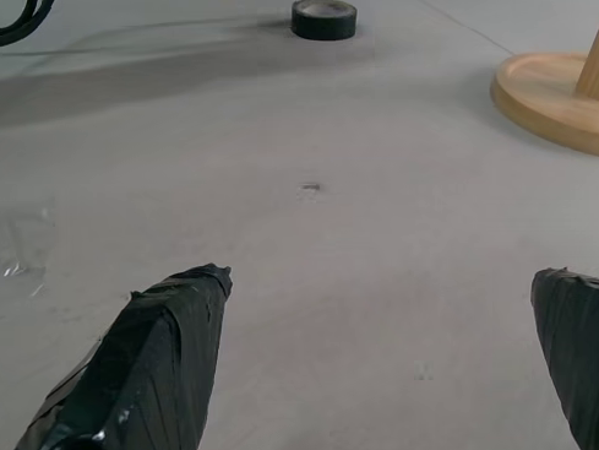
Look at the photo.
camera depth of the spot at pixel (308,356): 15.9 centimeters.
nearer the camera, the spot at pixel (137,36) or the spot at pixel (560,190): The spot at pixel (560,190).
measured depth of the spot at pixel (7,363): 15.6 centimeters.
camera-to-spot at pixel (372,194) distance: 22.9 centimeters.
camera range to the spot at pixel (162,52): 34.4 centimeters.
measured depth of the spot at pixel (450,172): 24.4 centimeters.
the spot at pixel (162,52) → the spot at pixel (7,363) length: 24.9 centimeters.
